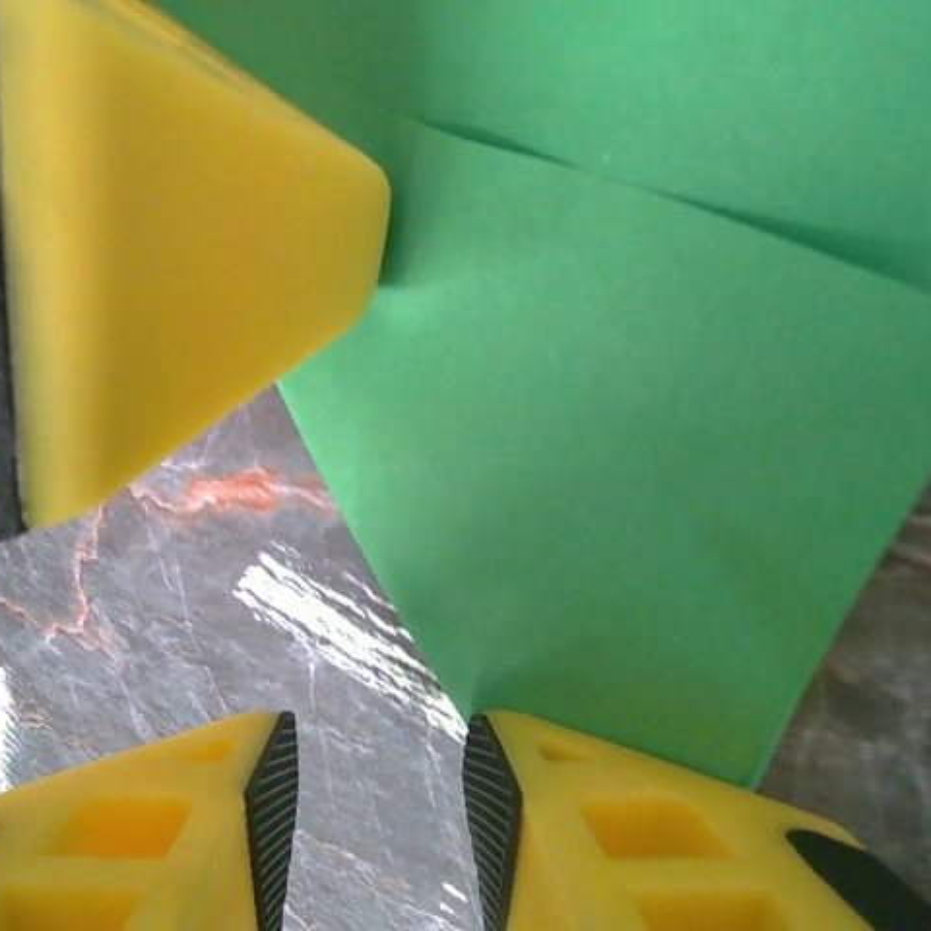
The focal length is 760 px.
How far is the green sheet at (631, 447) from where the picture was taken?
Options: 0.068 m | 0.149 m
0.068 m
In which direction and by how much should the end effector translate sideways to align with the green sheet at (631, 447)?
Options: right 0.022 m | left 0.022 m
right 0.022 m
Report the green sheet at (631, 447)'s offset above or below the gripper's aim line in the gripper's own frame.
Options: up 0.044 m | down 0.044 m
up 0.044 m
